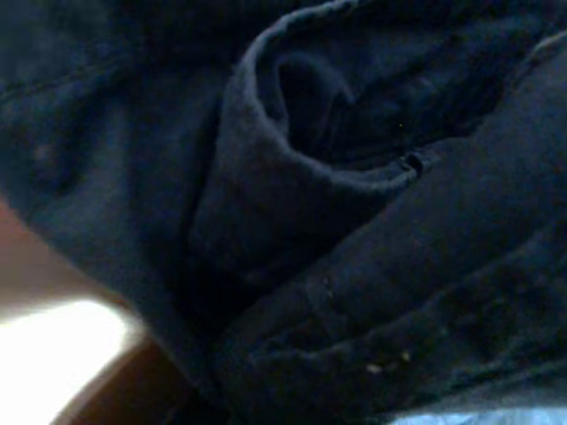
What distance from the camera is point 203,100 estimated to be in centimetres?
7.8

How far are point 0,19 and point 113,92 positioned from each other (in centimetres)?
2.0

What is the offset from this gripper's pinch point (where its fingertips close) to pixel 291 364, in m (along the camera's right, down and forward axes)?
(0.008, -0.011, -0.036)

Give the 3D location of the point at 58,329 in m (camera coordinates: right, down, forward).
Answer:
(-0.051, 0.027, 0.083)

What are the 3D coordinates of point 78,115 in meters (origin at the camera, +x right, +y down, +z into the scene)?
(-0.038, -0.018, 0.068)

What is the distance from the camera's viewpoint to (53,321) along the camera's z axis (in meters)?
0.082

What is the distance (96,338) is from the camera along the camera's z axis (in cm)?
8.9

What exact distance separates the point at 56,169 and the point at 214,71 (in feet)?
0.120

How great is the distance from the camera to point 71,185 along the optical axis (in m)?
0.071

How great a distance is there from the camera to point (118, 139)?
7.3 centimetres

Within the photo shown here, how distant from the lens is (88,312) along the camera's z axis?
0.281 feet

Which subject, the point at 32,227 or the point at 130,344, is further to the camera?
the point at 130,344

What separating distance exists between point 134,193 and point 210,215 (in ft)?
0.052

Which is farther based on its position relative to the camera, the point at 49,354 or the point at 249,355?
the point at 49,354

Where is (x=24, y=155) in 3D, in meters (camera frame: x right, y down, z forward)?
(-0.046, -0.010, 0.065)

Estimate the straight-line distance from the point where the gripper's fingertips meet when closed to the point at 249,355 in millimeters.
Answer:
33

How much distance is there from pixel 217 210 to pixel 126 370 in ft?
0.175

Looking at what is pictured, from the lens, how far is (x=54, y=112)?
66mm

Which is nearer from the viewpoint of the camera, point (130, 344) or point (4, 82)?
point (4, 82)

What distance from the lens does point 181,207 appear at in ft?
0.257

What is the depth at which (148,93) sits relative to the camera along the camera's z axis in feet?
0.244

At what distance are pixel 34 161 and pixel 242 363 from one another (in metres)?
0.052
